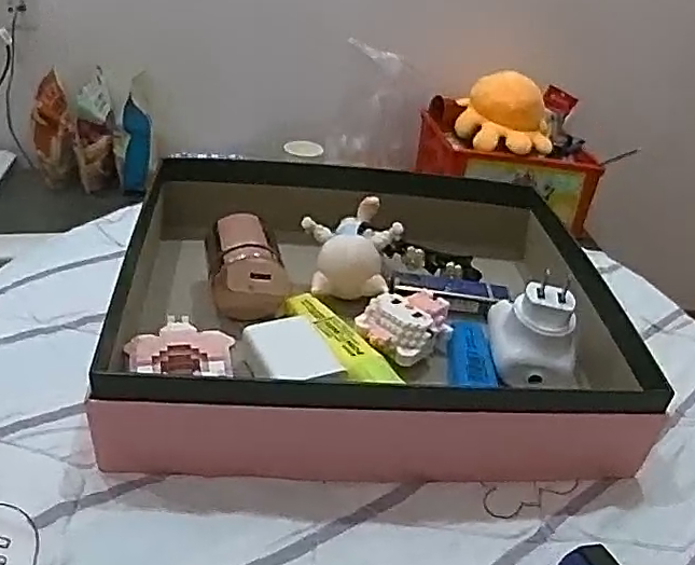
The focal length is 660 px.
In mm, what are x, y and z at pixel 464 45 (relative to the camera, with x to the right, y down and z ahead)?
(247, -487, 1292)

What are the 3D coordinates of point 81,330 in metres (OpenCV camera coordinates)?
(-0.158, 0.027, 0.373)

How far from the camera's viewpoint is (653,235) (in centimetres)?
162.7

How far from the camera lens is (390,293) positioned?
426 millimetres

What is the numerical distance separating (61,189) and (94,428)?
3.430 feet

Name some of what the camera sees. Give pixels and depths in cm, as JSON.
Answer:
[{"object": "box", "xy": [365, 443], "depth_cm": 29.5}]

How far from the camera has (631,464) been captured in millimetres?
325

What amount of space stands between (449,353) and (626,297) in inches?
7.64

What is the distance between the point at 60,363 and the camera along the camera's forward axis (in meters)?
0.345

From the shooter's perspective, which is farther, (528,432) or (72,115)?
(72,115)

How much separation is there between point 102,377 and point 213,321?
130 mm

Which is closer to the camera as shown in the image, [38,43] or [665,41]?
[38,43]

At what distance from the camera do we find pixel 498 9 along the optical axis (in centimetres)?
126.0

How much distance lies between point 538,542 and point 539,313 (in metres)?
0.126

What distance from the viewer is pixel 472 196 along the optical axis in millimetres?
495

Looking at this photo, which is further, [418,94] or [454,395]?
[418,94]

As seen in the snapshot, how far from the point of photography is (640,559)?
0.283 meters

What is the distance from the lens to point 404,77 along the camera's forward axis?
131.2cm
